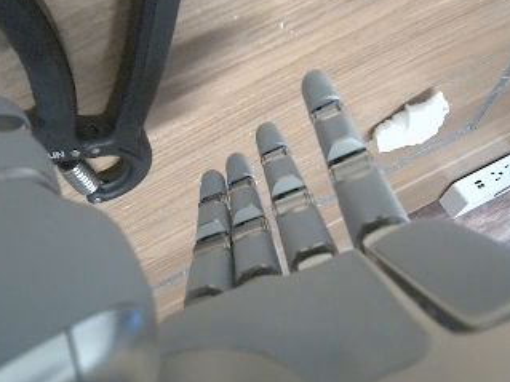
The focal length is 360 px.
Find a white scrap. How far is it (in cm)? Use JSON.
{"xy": [413, 125], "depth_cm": 34.9}
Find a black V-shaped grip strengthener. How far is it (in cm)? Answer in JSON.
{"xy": [79, 138], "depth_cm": 19.9}
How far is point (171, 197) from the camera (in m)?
0.317
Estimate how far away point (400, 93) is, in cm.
33.8
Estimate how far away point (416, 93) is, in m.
0.349
